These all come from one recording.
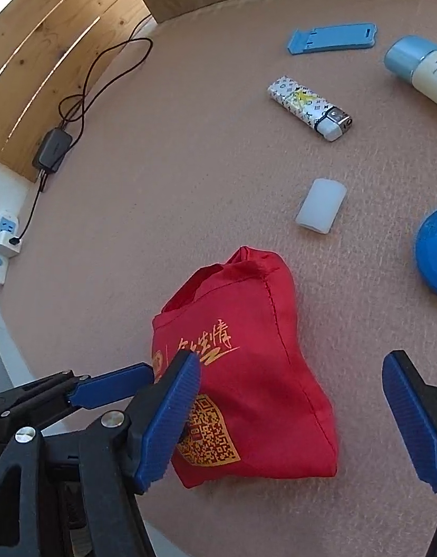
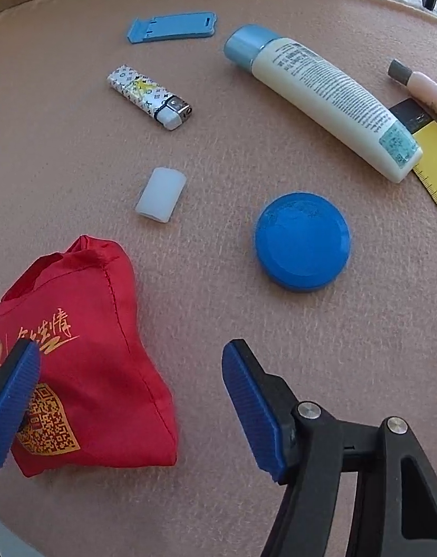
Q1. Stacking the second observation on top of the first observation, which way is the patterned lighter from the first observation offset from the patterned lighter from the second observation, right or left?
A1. right

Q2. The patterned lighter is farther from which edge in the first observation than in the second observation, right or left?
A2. left

